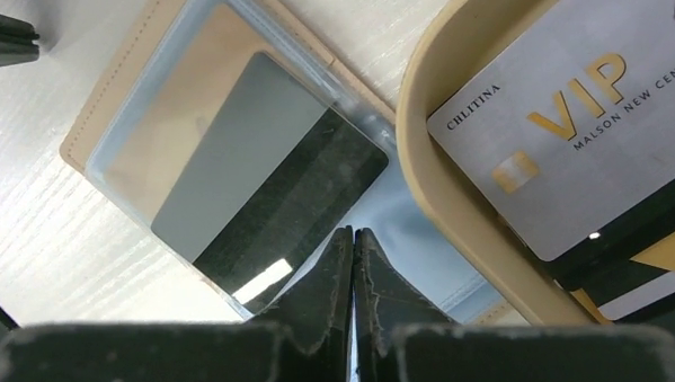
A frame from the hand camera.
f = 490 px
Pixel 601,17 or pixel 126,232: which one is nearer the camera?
pixel 601,17
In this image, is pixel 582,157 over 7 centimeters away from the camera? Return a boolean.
true
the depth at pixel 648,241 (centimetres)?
12.9
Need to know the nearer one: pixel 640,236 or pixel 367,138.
pixel 640,236
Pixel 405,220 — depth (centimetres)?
16.1
